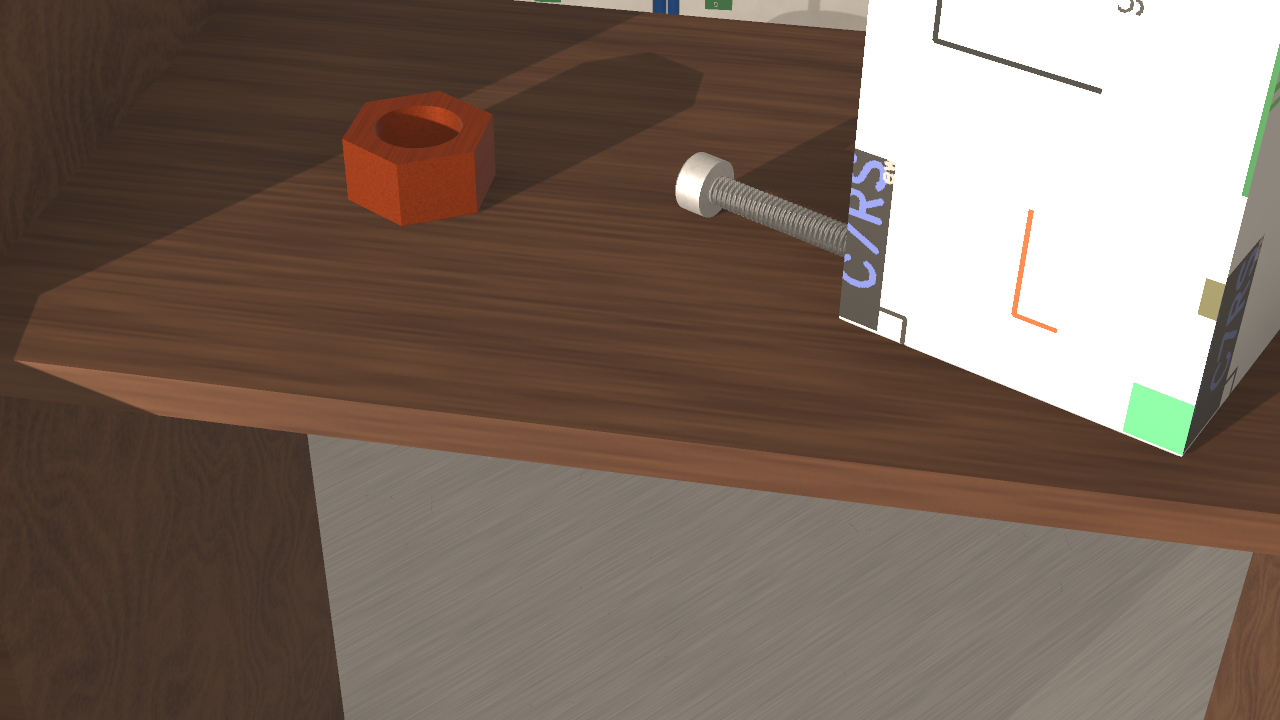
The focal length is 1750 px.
- range to the nut @ x=419, y=172: 325mm
- the bolt @ x=719, y=191 z-depth: 329mm
- farther object (the spot at x=291, y=668 | the spot at x=1106, y=50): the spot at x=291, y=668
- Distance (the nut @ x=419, y=172, the bolt @ x=719, y=191): 56mm
- camera-to-spot at x=298, y=719 distance: 528mm
